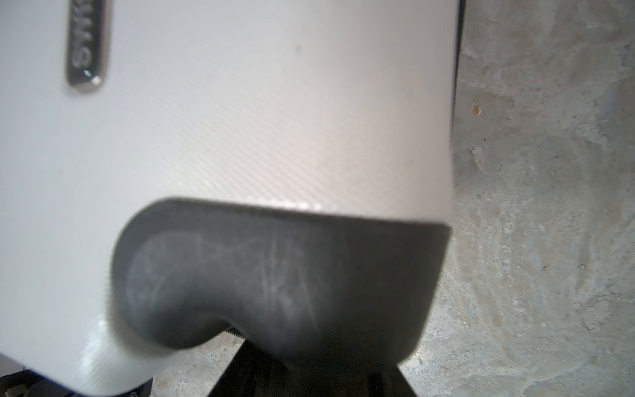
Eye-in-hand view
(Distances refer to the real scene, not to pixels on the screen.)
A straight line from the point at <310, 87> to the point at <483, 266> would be 9 inches long.
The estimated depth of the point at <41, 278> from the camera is 2 inches.
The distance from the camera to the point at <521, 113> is 8 inches.
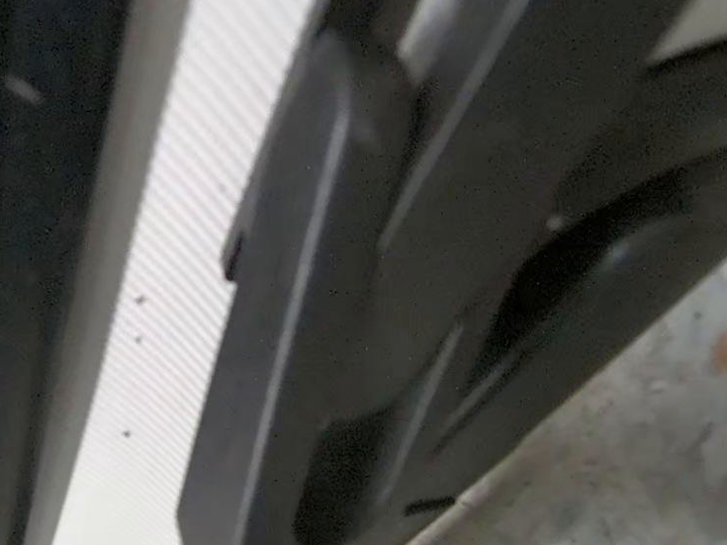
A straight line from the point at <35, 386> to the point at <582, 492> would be 4 inches long.
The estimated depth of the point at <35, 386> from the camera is 3 inches.
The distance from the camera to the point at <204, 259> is 3 inches.
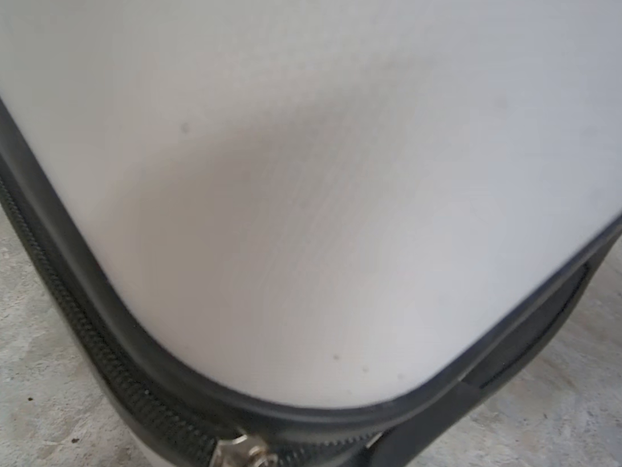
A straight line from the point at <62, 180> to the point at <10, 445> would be 6 inches long.
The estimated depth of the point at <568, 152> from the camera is 2 inches.
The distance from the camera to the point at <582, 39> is 2 inches.
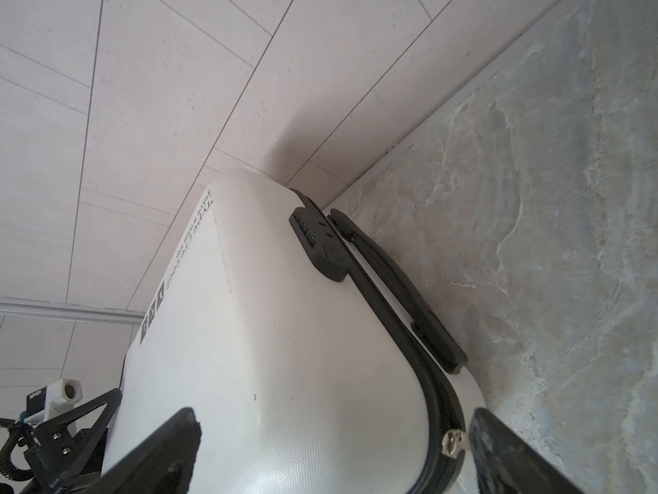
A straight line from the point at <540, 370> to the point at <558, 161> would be 7 inches long.
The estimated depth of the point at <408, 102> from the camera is 15 inches.
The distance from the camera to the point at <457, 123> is 13 inches.
